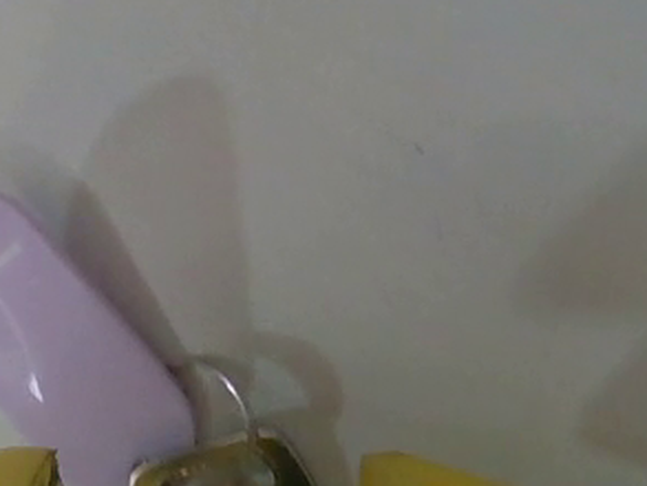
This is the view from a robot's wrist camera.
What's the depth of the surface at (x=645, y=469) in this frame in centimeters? Estimated at 10.2 cm.
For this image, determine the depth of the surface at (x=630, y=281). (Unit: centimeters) Roughly 10.2 cm from the viewpoint.
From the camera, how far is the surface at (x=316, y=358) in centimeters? Roughly 11.0 cm.
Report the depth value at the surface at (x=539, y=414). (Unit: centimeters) About 10.5 cm from the camera.
